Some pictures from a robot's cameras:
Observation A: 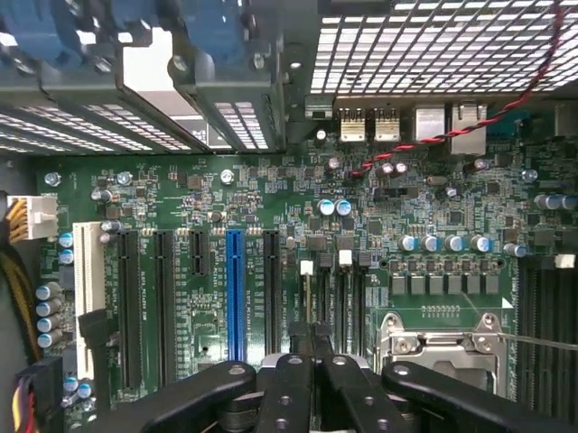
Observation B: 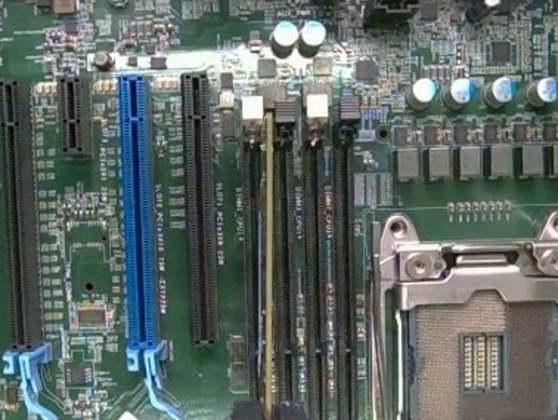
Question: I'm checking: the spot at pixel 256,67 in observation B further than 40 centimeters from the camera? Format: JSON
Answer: {"result": false}

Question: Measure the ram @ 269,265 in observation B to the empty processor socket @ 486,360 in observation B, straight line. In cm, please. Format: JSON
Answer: {"result_cm": 8.3}

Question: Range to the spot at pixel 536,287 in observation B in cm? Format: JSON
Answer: {"result_cm": 20.1}

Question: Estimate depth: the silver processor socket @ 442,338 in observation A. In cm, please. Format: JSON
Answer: {"result_cm": 19.8}

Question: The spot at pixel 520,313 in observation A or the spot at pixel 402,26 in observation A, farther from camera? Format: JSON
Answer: {"result": "spot at pixel 520,313 in observation A"}

